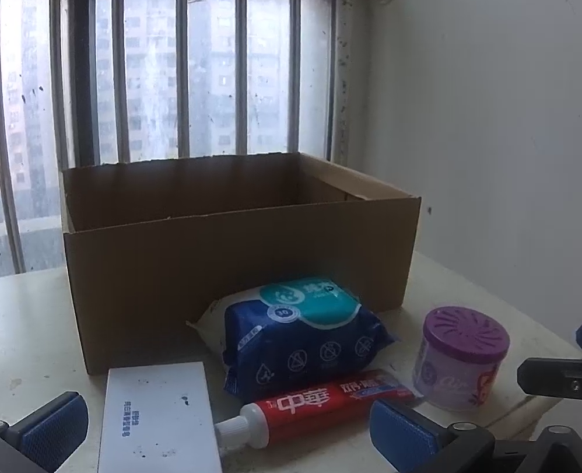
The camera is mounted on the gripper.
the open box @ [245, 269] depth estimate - 0.306 meters
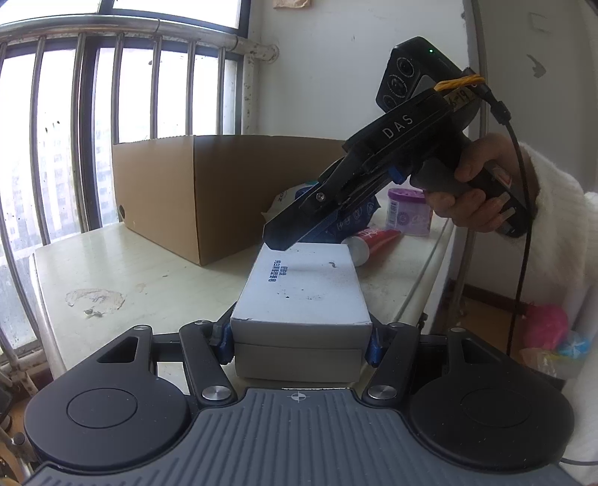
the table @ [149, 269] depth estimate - 0.217 meters
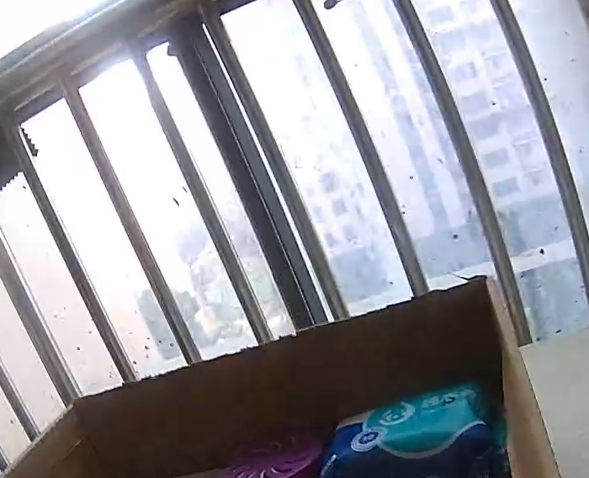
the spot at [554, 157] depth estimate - 0.800 meters
